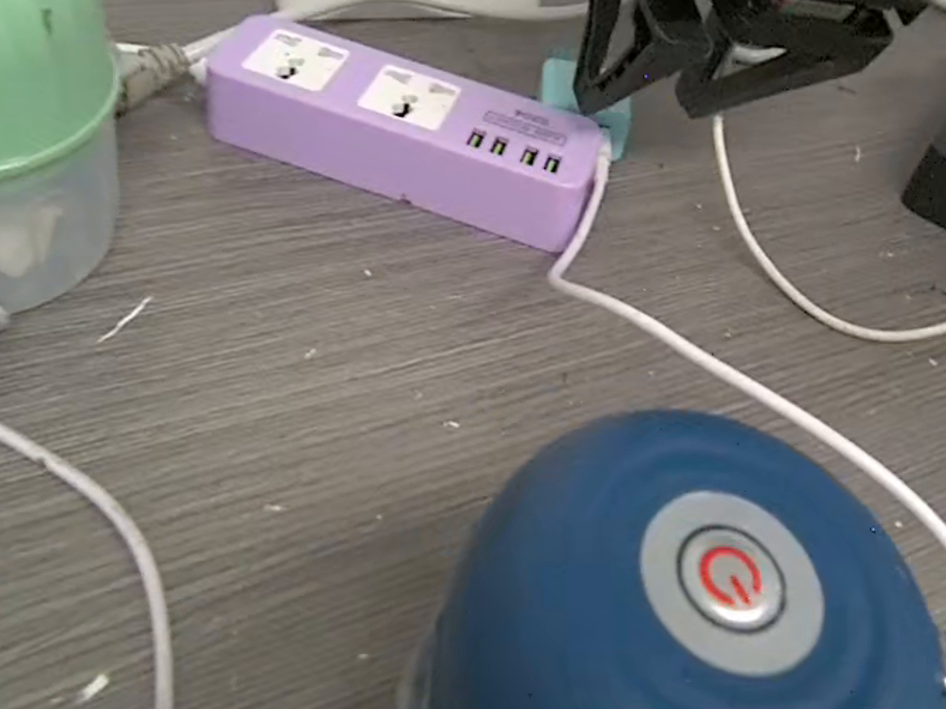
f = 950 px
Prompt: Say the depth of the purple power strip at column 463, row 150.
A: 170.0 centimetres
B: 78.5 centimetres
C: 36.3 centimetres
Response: C

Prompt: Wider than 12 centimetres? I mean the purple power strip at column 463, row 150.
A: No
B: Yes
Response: A

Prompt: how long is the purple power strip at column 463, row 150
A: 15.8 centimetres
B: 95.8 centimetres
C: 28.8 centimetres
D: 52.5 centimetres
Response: A

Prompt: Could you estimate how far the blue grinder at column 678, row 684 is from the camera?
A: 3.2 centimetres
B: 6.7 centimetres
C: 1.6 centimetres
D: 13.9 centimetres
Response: D

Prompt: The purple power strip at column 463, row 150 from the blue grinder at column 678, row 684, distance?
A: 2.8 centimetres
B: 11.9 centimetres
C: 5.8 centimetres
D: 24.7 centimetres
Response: D

